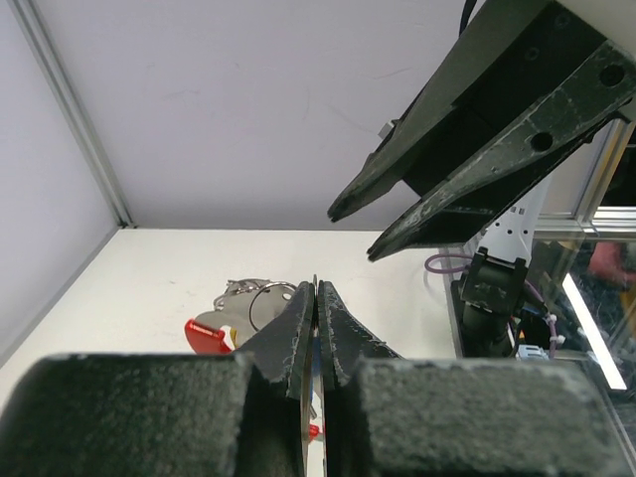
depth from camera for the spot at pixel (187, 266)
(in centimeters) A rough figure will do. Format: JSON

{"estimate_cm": 77}

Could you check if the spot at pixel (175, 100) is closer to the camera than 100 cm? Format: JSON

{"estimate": true}

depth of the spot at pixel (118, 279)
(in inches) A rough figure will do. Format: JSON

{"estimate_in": 30}

